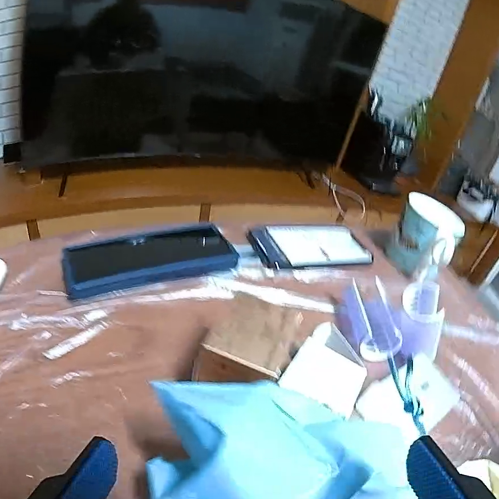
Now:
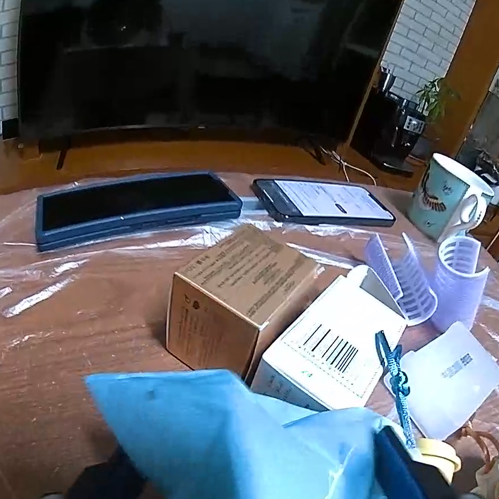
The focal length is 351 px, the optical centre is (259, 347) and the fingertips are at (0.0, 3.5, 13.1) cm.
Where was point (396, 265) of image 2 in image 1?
[370, 307]
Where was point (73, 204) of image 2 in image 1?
[96, 258]
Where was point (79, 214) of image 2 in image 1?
[103, 268]
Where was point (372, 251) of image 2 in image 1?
[350, 295]
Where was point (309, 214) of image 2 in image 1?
[297, 262]
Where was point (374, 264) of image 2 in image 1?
[351, 306]
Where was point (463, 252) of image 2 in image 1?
[425, 298]
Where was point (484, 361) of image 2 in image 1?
[442, 386]
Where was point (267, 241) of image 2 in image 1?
[262, 304]
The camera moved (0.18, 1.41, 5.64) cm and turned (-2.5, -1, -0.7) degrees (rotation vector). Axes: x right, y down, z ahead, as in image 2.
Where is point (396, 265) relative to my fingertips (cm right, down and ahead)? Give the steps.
In image 1: (370, 307)
Lens distortion: too large to triangulate
Depth by eye ≈ 26.5 cm
Right of the camera ≈ 11.1 cm
Down from the camera ≈ -6.6 cm
Offset = (right, down, depth) - fingertips = (11.1, -6.6, 26.5) - (0.0, 3.5, 13.1) = (11.1, -10.1, 13.4) cm
If I closed now, would that point be between the fingertips? no
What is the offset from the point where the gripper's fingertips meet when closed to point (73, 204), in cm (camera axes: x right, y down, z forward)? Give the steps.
In image 1: (96, 258)
Lens distortion: too large to triangulate
Depth by eye ≈ 21.9 cm
Right of the camera ≈ -13.8 cm
Down from the camera ≈ -10.6 cm
Offset = (right, down, depth) - fingertips = (-13.8, -10.6, 21.9) - (0.0, 3.5, 13.1) = (-13.8, -14.1, 8.8) cm
If I closed now, would that point be between the fingertips? no
